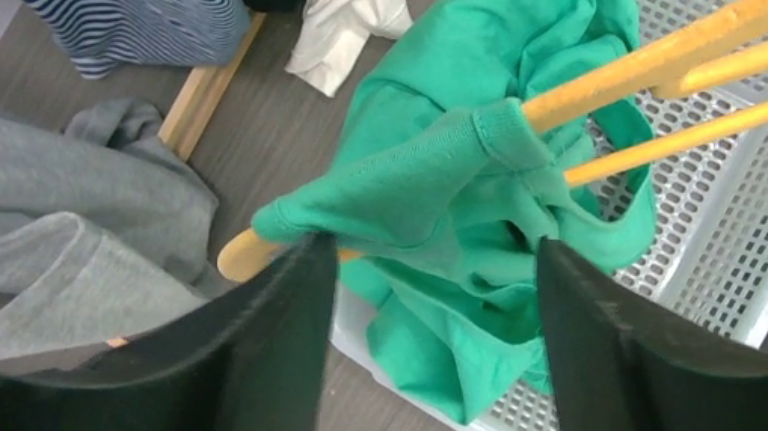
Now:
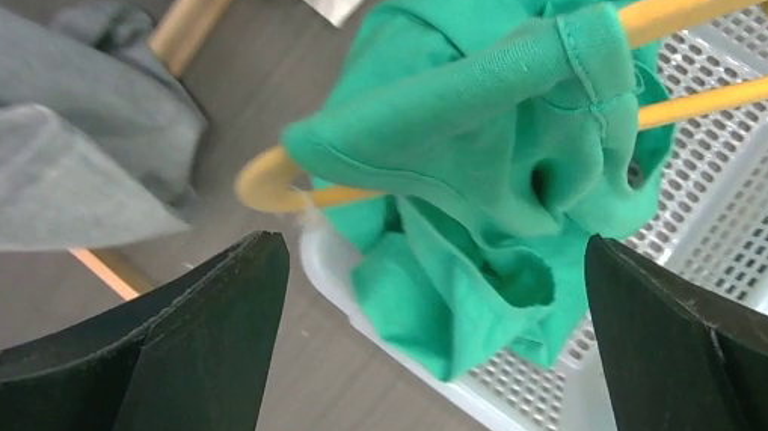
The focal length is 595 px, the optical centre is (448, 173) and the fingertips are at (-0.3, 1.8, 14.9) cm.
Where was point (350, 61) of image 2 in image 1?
[347, 129]
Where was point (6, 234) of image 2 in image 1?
[48, 335]
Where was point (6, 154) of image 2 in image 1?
[41, 262]
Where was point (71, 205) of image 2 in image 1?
[103, 300]
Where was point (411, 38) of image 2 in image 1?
[398, 105]
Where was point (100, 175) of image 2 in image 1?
[125, 268]
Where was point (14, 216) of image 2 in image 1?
[53, 317]
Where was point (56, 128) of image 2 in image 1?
[83, 231]
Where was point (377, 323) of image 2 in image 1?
[393, 375]
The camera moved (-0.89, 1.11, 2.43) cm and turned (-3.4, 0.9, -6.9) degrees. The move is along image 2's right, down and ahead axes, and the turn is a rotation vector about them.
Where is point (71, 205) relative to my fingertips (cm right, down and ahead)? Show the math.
In image 1: (103, 300)
Lens distortion: small
Without the rotation = (103, 300) rotated by (3.4, -0.9, 6.9) degrees = (83, 222)
Parallax in y = 222 - 205 = 17 px
Pixels from centre = 222 - 173 = 49 px
Depth = (focal length * move down - pixels from centre * move ahead) / parallax = (595 * 1.11 - 49 * 2.43) / 17 = (660.45 - 119.07) / 17 = 541.38 / 17 = 31.8 cm
Right of the camera ≈ -20.4 cm
Down from the camera ≈ 1.8 cm
From the fingertips = (right, down, depth) - fingertips = (-20.4, 1.8, 31.8) - (-0.3, 1.8, 14.9) = (-20.1, 0.0, 16.9) cm
Would the fingertips close on that exact spot? no
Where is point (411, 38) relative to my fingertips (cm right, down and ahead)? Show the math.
In image 1: (398, 105)
Lens distortion: small
Without the rotation = (398, 105) rotated by (3.4, -0.9, 6.9) degrees = (399, 63)
Parallax in y = 63 - 38 = 25 px
Pixels from centre = 63 - 173 = -110 px
Depth = (focal length * move down - pixels from centre * move ahead) / parallax = (595 * 1.11 - (-110) * 2.43) / 25 = (660.45 - (-267.3)) / 25 = 927.75 / 25 = 37.1 cm
Right of the camera = (x - centre x) * depth / focal length = (411 - 448) * 37.1 / 595 = -2.3 cm
Down from the camera = (y - centre y) * depth / focal length = (38 - 173) * 37.1 / 595 = -8.4 cm
From the fingertips = (right, down, depth) - fingertips = (-2.3, -8.4, 37.1) - (-0.3, 1.8, 14.9) = (-2.0, -10.2, 22.2) cm
Would the fingertips close on that exact spot? no
